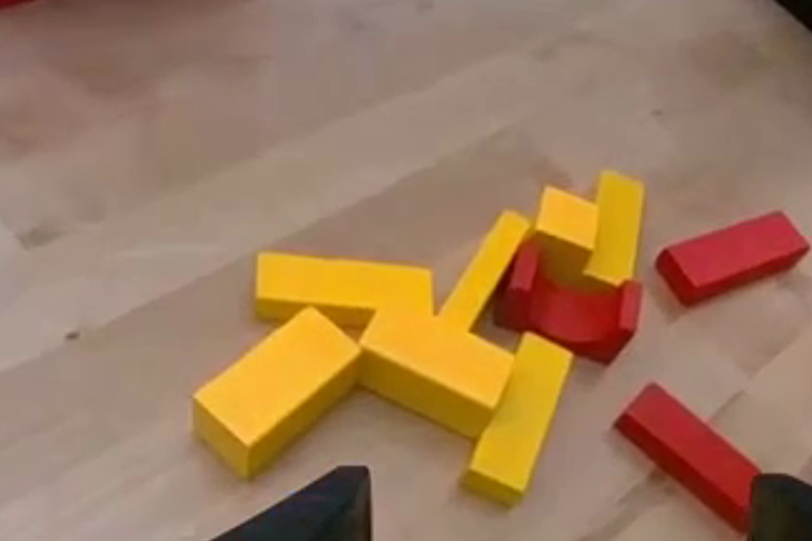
Query: If a spotlight sweeping sideways lit the yellow block at <279, 389> first and then the red arch block at <585, 319>, which way was it moving, right or left?
Result: Right.
Query: Suppose the red arch block at <585, 319> stays put and the yellow block at <279, 389> is blown toward it. Would the yellow block at <279, 389> drift to the right in the photo?
Result: Yes.
